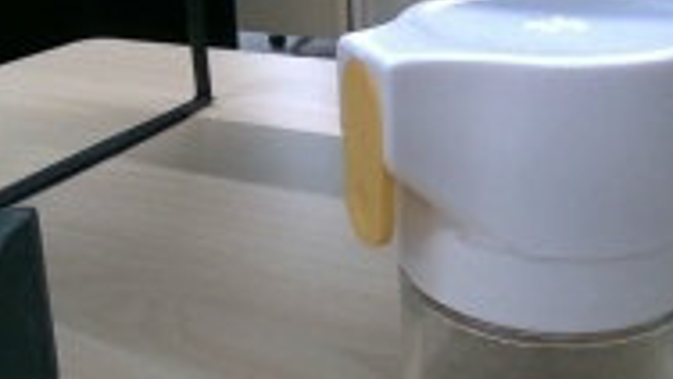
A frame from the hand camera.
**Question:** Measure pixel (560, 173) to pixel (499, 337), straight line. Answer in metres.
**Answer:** 0.033 m

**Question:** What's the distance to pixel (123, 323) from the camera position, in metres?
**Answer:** 0.260 m

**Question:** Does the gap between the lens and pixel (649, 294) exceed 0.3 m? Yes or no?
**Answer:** no

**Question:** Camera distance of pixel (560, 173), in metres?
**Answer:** 0.115 m

